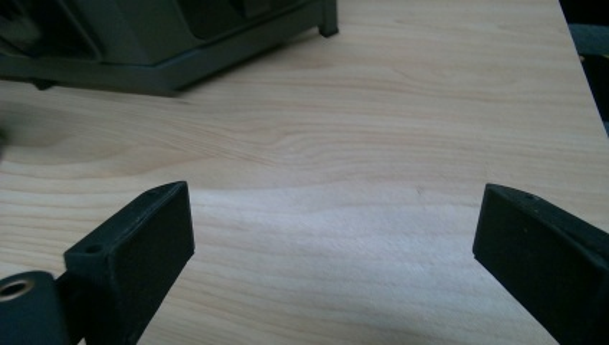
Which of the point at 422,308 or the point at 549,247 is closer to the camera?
the point at 549,247

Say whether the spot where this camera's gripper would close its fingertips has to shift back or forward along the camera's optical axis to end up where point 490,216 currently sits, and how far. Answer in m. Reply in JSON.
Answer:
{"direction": "back", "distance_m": 0.026}

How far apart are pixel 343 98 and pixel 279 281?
0.401ft

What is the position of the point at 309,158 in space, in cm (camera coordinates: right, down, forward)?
(0.3, -0.8, 17.9)

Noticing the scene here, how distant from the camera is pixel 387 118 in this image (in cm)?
19.1

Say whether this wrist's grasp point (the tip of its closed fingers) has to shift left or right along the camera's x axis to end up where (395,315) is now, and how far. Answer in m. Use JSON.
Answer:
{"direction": "right", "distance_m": 0.029}

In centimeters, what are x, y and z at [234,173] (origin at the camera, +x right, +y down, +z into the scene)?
(-4.0, 0.1, 17.9)

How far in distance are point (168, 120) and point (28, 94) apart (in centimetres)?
13.4

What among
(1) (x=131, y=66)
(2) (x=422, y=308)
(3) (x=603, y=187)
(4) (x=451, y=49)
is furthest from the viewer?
(4) (x=451, y=49)

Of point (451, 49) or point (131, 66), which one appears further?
point (451, 49)

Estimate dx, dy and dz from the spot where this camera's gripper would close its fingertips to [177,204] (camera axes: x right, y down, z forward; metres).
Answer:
(-0.043, 0.002, -0.028)

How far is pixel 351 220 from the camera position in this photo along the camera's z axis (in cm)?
15.4

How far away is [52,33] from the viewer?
19.1 cm

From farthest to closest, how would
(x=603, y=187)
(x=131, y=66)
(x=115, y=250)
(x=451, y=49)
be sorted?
(x=451, y=49) → (x=131, y=66) → (x=603, y=187) → (x=115, y=250)

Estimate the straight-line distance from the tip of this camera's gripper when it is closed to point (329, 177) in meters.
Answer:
0.059

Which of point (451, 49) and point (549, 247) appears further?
point (451, 49)

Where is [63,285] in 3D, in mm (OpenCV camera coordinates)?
(-45, 21, 59)

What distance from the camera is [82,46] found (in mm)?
193

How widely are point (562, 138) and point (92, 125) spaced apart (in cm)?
29.2

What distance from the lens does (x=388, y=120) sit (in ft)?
0.622

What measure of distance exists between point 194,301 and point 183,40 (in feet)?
0.501

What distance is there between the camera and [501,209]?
0.082 m

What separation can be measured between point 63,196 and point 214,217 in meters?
0.097

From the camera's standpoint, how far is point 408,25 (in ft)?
0.809

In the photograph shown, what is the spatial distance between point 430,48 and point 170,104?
0.192 meters

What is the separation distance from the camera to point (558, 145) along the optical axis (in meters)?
0.167

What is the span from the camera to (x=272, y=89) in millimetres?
217
